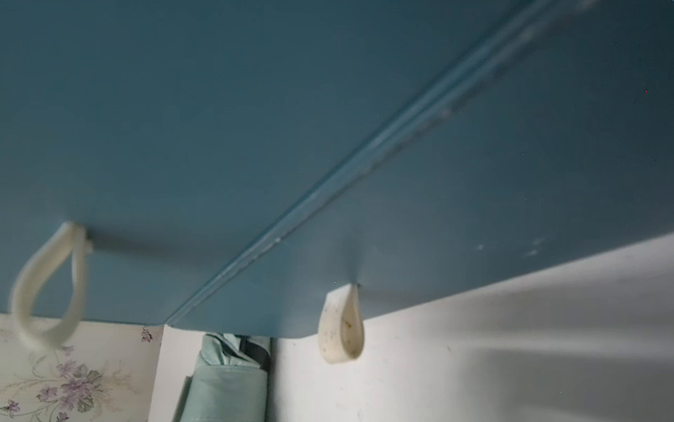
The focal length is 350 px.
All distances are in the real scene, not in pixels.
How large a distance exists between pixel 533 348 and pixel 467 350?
0.068ft

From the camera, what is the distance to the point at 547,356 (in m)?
0.095

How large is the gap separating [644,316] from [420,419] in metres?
0.072

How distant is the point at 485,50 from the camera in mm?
43

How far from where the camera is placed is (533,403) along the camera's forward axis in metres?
0.094

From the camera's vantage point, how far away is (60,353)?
0.514 meters

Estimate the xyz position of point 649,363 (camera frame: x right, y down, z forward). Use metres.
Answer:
(0.068, 0.032, 0.079)

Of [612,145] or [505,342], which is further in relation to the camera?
[505,342]

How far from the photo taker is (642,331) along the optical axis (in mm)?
81

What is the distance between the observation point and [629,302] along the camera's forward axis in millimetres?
85

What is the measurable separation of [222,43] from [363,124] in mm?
19

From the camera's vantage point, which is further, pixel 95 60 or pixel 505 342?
pixel 505 342

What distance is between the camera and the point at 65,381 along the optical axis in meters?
0.507

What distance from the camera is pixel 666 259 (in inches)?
3.21

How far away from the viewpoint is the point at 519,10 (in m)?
0.041

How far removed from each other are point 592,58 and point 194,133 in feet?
0.160

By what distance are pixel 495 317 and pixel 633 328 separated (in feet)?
0.110

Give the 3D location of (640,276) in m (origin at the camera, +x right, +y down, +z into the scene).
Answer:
(0.069, 0.014, 0.084)

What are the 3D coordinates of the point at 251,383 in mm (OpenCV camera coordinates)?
(-51, 95, 196)

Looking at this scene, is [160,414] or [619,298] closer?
[619,298]

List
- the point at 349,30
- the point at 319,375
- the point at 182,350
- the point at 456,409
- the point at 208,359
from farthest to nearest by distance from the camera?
the point at 182,350
the point at 208,359
the point at 319,375
the point at 456,409
the point at 349,30

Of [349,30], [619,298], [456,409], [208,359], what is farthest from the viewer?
[208,359]

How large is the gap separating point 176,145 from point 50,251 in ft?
0.116
